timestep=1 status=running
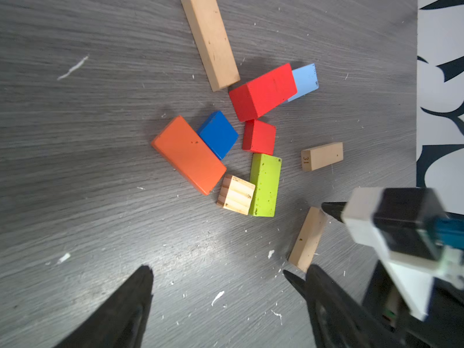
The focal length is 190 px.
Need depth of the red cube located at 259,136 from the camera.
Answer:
7.7 inches
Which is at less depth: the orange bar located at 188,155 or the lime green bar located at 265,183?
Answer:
the orange bar
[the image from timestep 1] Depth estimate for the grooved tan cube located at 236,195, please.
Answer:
7.3 inches
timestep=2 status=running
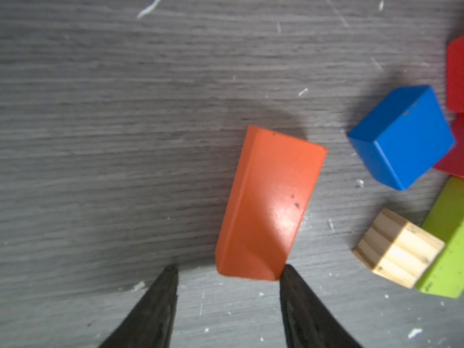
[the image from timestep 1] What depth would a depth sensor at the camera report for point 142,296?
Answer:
3.4 inches
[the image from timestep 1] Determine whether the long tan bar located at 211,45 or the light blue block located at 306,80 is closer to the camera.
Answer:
the long tan bar
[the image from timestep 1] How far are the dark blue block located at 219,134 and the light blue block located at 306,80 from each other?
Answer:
5.2 inches
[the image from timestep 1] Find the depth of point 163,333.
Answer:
6.6 inches
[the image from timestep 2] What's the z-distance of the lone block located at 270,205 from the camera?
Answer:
3.0 inches
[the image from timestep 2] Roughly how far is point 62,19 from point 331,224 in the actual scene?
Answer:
5.4 inches
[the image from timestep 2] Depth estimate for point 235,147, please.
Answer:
3.3 inches
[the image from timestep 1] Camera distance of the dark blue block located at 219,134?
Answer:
6.7 inches
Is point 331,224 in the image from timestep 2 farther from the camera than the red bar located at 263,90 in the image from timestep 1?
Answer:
no
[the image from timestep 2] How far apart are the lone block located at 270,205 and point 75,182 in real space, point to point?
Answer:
3.1 inches
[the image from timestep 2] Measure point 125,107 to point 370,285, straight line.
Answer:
6.4 inches
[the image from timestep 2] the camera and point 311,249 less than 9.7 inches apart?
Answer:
yes
